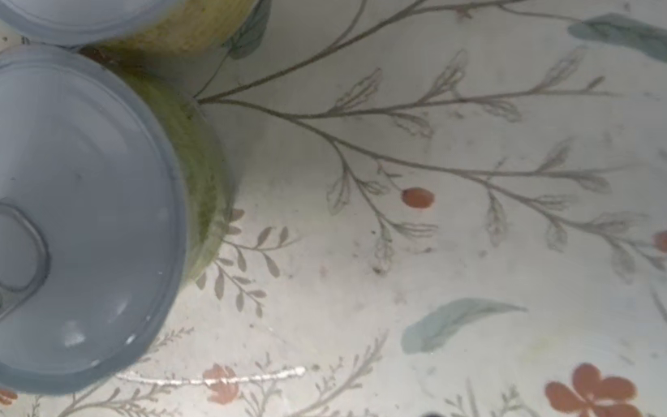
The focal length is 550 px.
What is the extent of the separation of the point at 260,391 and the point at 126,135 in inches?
3.92

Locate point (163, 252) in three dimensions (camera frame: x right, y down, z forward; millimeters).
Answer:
(-36, 9, 116)

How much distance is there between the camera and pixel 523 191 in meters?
0.173

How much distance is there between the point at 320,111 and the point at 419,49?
3.1 centimetres

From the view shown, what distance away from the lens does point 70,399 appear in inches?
7.15

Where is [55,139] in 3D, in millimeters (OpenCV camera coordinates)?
(-61, -14, 110)

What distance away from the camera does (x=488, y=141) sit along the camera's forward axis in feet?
0.563

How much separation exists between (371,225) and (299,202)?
2.1cm

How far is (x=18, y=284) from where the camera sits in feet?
0.377

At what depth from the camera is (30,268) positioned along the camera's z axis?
11.4cm

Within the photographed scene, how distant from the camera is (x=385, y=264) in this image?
17.6 centimetres

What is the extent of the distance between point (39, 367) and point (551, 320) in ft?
0.442

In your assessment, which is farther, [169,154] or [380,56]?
[380,56]

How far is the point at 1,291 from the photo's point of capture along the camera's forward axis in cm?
11.4

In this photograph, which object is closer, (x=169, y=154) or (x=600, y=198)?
(x=169, y=154)

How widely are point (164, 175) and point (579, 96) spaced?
0.113 m

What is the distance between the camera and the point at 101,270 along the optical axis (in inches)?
4.55

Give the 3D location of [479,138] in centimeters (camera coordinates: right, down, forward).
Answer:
(3.7, -1.9, 17.1)

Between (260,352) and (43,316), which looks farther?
(260,352)

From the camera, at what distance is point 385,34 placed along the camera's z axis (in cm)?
16.6
